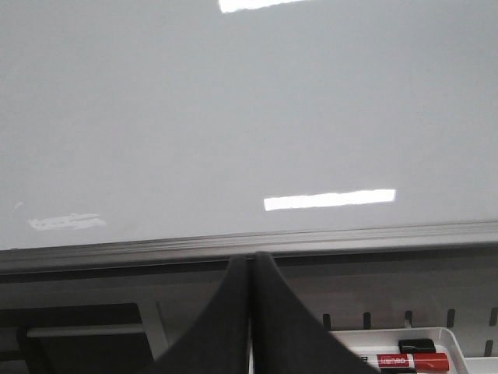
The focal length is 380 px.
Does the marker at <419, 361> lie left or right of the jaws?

right

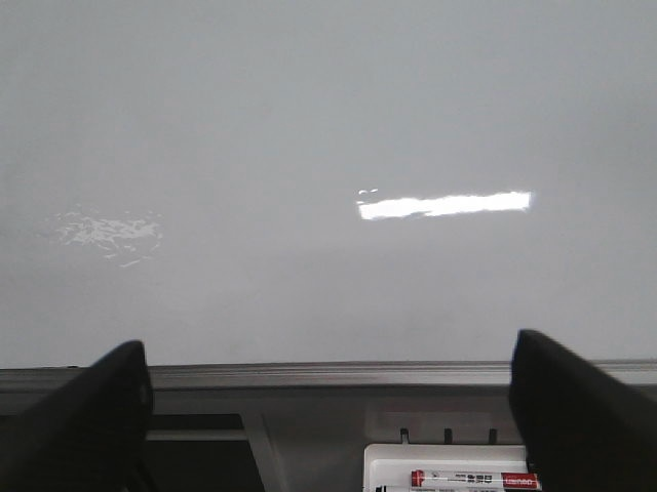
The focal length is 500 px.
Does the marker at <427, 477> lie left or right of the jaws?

right

